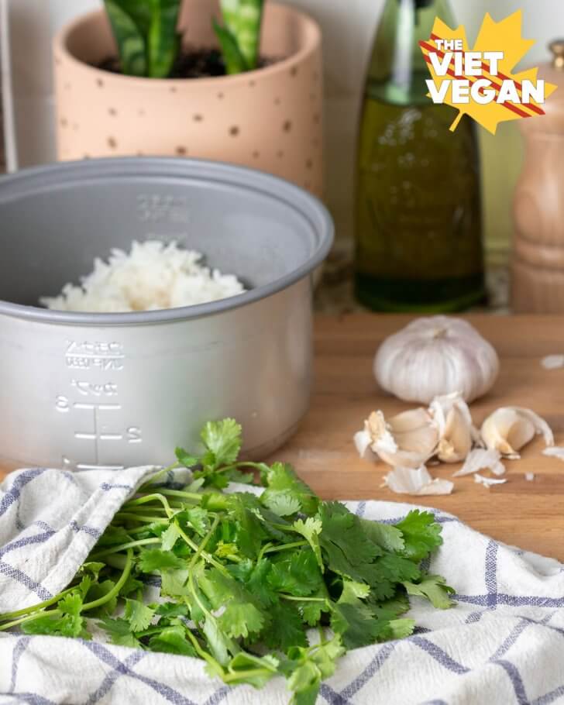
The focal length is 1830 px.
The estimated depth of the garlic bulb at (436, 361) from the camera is 82.6 cm.
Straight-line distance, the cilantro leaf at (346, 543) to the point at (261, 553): 3.4 cm.
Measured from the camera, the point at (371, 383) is 86.4 cm away.
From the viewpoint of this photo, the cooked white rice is 84.2 cm away.
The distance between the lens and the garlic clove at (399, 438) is 80.4 cm.
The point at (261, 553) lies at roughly 68.3 cm from the camera.
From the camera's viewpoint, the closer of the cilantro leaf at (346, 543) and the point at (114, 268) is the cilantro leaf at (346, 543).
